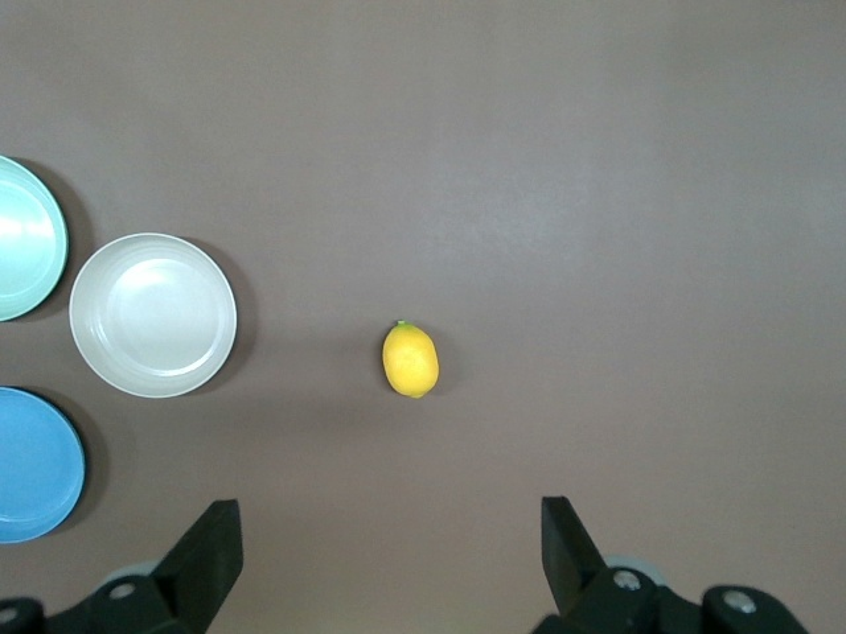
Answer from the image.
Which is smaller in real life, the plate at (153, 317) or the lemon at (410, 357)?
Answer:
The lemon.
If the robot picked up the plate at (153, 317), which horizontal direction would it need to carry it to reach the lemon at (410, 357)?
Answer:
Right.
